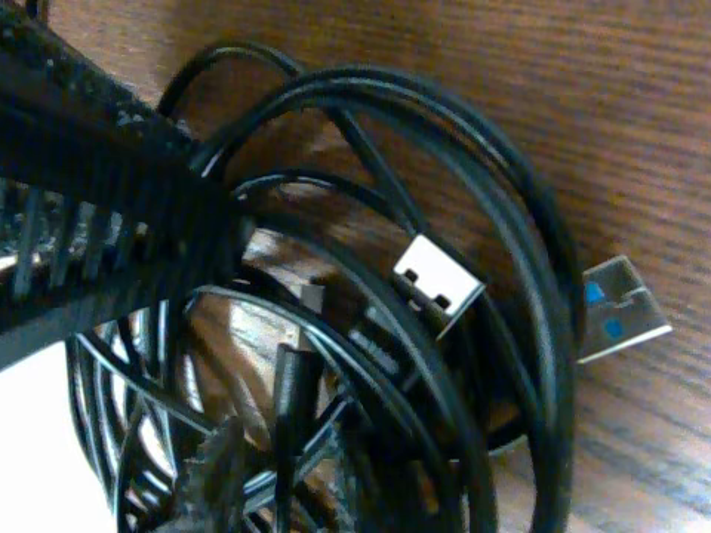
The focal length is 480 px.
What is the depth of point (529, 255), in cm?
6.6
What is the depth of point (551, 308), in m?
0.066
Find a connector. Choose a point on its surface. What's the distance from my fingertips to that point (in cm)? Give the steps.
Where the fingertips would meet: at (293, 441), depth ≈ 9.5 cm
Connector: at (627, 320), depth ≈ 7.5 cm
Ahead = object depth - fingertip depth = 7.5 - 9.5 = -2.0 cm
Right of the fingertips ≈ 5.2 cm
Down from the fingertips ≈ -2.6 cm
Distance = √(ahead² + right² + down²) = √((-2.0)² + 5.2² + (-2.6)²) = 6.1 cm
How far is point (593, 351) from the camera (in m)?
0.077
